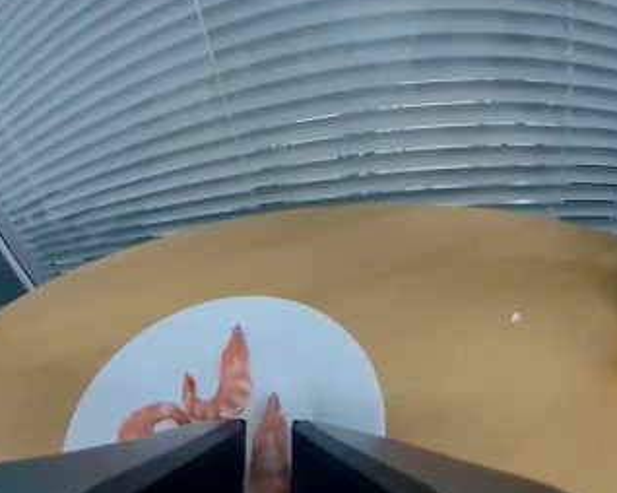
**Estimate how far from the lens the plate at 330,367 is. Reply in plain English.**
The camera's distance to the plate at 330,367 comes out to 5 in.

**Q: distance between the plate at 330,367 and point 338,20? Reply in plain English.**
Measured point to point, the plate at 330,367 and point 338,20 are 11 in apart.

**How much larger is the depth of point 338,20 than that of point 301,342? Reply in plain English.**
Point 338,20 is farther from the camera than point 301,342 by 4 in.

**At what distance from the camera does point 146,111 appear? Reply in plain English.**
Point 146,111 is at a depth of 11 in.

